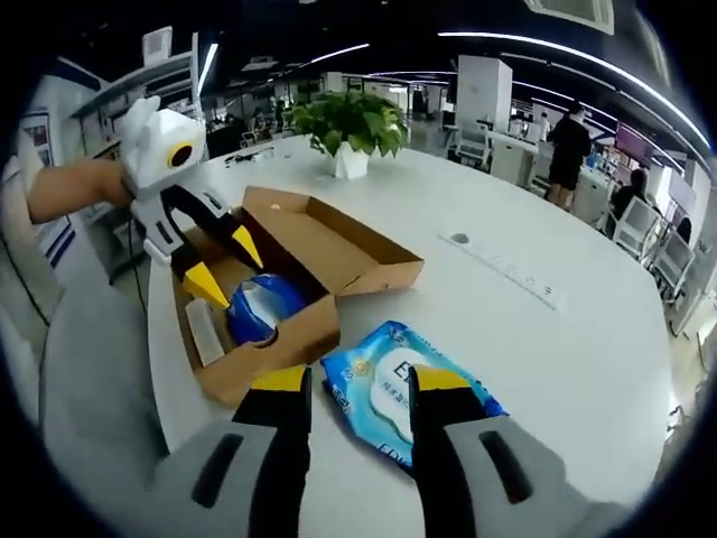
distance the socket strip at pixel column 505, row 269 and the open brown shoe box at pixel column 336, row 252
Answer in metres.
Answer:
0.307 m
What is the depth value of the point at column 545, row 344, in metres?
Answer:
0.249 m
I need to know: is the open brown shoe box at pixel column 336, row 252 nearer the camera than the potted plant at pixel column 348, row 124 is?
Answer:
Yes
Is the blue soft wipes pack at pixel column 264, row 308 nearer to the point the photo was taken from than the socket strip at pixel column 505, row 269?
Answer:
Yes
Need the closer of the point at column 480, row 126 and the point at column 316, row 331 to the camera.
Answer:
The point at column 316, row 331
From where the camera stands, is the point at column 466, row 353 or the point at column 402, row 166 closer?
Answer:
The point at column 466, row 353
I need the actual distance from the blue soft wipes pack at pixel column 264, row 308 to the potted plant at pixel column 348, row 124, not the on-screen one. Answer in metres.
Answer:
0.565 m
